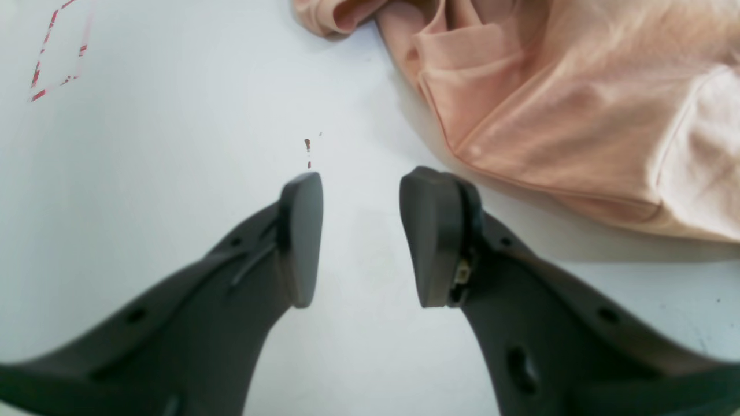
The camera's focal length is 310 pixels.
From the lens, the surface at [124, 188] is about 252 millimetres away.
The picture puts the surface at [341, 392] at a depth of 165 millimetres.
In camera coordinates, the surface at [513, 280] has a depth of 74 millimetres.
